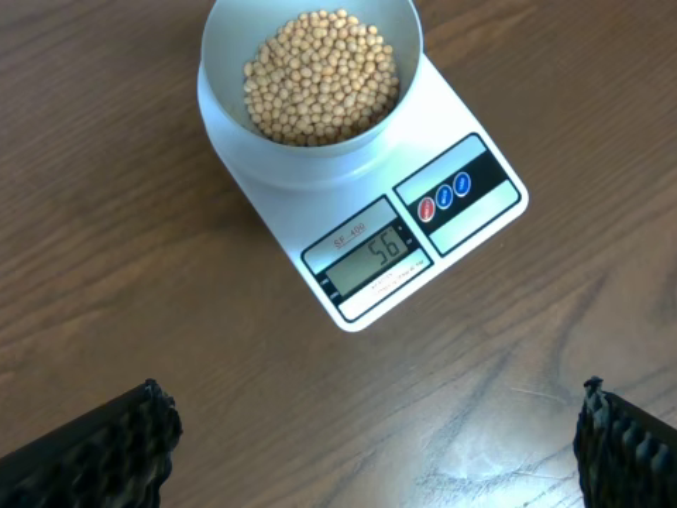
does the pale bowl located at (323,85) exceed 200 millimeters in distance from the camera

Yes

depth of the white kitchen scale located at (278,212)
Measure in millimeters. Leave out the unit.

297

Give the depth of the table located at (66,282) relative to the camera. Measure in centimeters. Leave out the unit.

33.1

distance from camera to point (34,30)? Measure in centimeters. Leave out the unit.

36.5

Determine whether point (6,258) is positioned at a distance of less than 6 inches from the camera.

No

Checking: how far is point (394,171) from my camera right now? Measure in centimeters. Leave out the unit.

29.6

